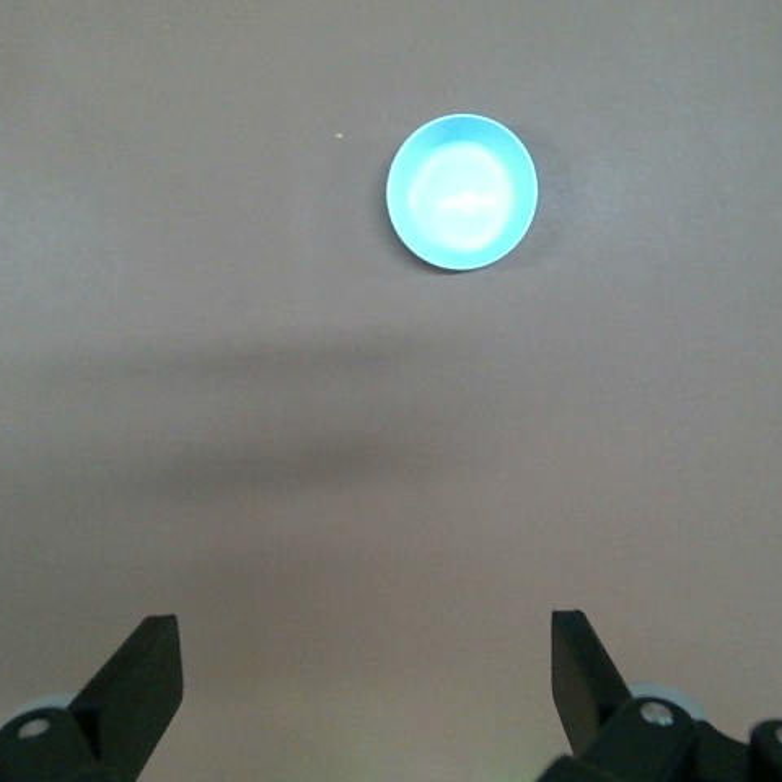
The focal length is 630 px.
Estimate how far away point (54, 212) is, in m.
0.561
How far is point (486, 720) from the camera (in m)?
0.634
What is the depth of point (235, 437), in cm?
59.1
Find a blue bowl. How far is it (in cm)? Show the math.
Pixel: (463, 180)
Opposite edges: (461, 114), (461, 269)
Apparent span = 269 - 114 = 155 px
True span ≈ 12.5 cm
Depth = focal length * true span / apparent span = 630 * 12.5 / 155 = 50.8 cm
